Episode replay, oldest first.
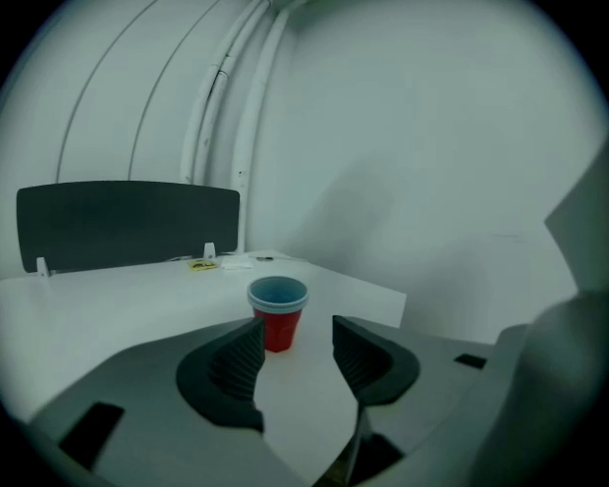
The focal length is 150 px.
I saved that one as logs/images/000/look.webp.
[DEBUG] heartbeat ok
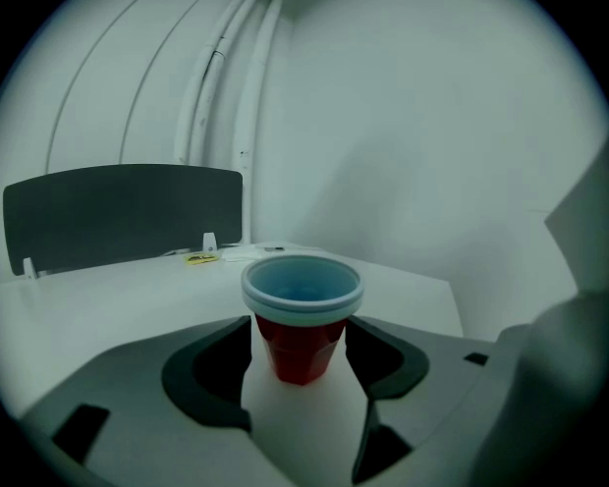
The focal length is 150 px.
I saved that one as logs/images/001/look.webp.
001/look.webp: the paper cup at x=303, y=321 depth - 60 millimeters
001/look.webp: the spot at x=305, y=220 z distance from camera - 621 millimeters
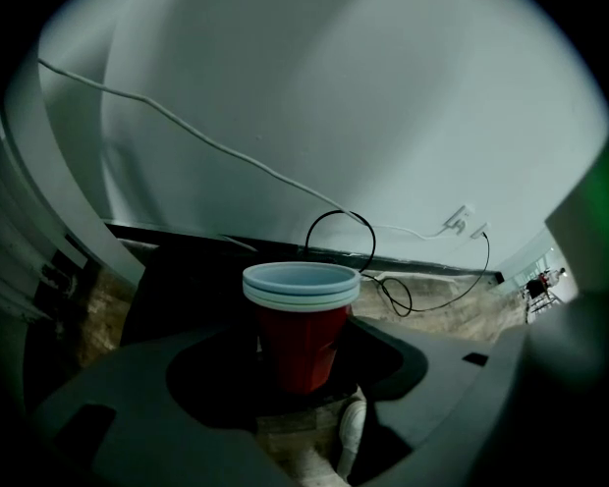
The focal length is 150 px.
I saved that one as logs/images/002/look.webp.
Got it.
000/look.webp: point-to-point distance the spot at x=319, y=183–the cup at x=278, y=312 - 580 millimeters
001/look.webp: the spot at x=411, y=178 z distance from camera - 363 millimeters
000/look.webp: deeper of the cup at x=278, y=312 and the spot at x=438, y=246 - the spot at x=438, y=246
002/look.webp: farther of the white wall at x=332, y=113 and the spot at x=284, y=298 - the white wall at x=332, y=113
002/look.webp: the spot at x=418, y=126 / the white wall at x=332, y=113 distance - 157 millimeters
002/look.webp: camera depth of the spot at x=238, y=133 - 195 millimeters
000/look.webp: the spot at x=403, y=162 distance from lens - 413 millimeters
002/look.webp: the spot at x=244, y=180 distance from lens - 271 millimeters
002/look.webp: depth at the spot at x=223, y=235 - 396 millimeters
